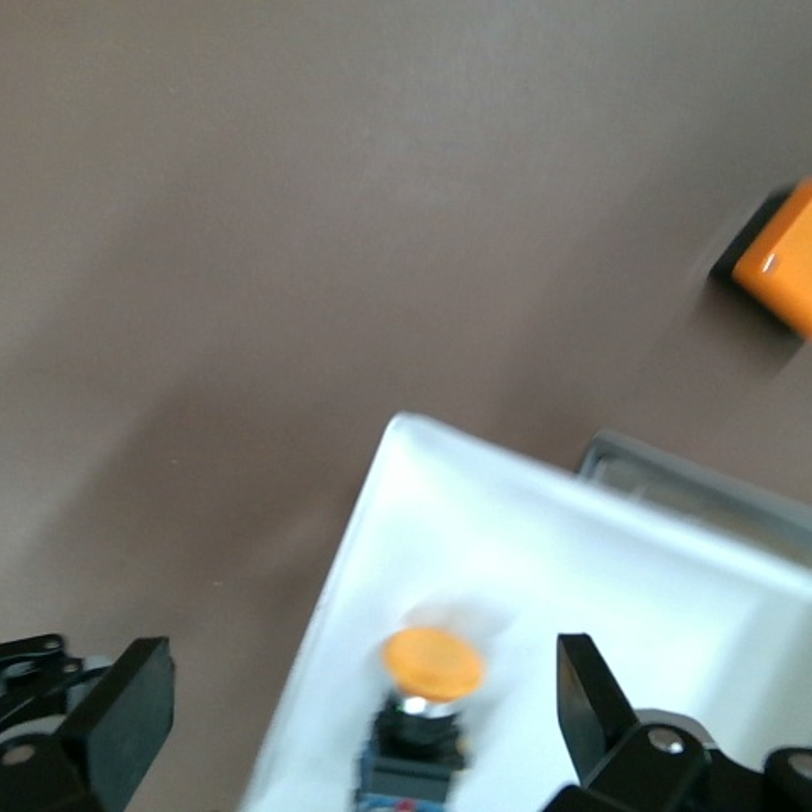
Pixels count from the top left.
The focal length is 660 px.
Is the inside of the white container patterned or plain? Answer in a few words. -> Plain, with no pattern.
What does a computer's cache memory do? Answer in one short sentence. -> It keeps frequently used data close to the processor so it can be reached quickly.
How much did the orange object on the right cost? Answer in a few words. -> Can't tell from the photo.
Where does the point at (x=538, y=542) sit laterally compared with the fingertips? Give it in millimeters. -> right 63
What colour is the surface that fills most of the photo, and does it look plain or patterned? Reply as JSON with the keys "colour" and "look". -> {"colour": "greyish brown", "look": "plain"}
